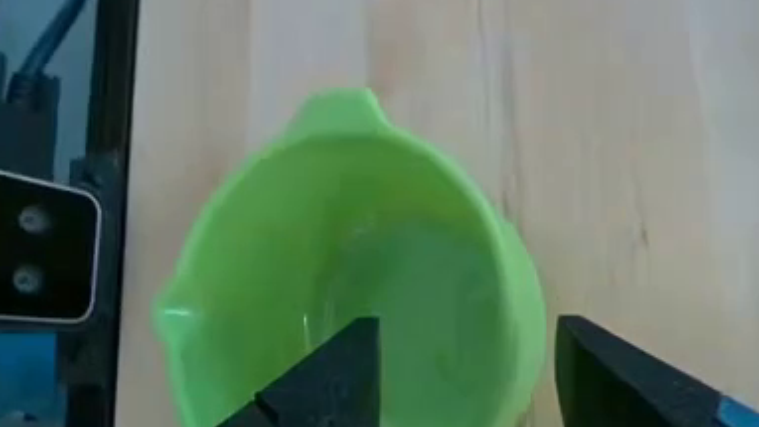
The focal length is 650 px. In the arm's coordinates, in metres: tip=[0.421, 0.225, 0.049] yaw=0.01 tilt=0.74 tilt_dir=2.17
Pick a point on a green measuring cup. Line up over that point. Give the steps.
Green measuring cup: at (348, 231)
Spot straight below the gripper: (556, 354)
Offset right in the image ≈ -0.051 m
Offset up in the image ≈ 0.033 m
Image right, in the arm's axes = (cos(yaw), sin(yaw)) = (cos(0.01), sin(0.01)) = (1.000, 0.010)
Image up, in the arm's axes = (-sin(yaw), cos(yaw)) = (-0.010, 1.000)
Move = offset right × image right + offset up × image up = -0.051 × (1.000, 0.010) + 0.033 × (-0.010, 1.000) = (-0.051, 0.032) m
Target = tip + move = (0.421, 0.225) + (-0.051, 0.032) = (0.370, 0.257) m
Length of the move = √((-0.051)² + 0.032²) = 0.060 m
Lined up before moving (within 0.02 m)? 0.060 ≥ 0.02, so no
